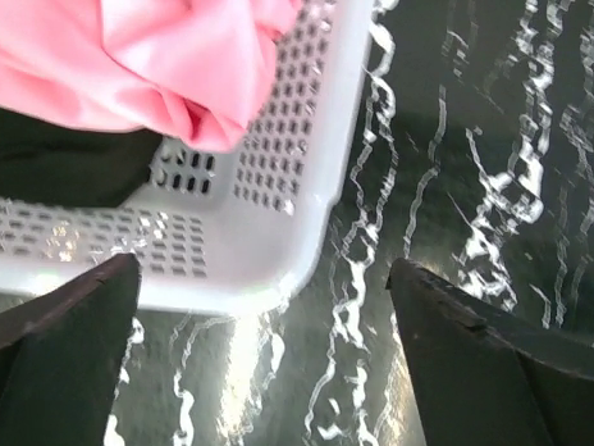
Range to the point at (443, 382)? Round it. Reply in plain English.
Its depth is about 4 inches.
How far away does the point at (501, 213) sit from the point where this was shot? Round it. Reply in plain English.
Depth: 15 inches.
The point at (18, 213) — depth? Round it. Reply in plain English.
Roughly 10 inches.
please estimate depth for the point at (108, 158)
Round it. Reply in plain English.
About 10 inches.
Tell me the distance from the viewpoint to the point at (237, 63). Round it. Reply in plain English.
The depth is 10 inches.
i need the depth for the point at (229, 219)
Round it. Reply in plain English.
I'd say 12 inches.
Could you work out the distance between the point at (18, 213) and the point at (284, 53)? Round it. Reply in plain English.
It comes to 7 inches.
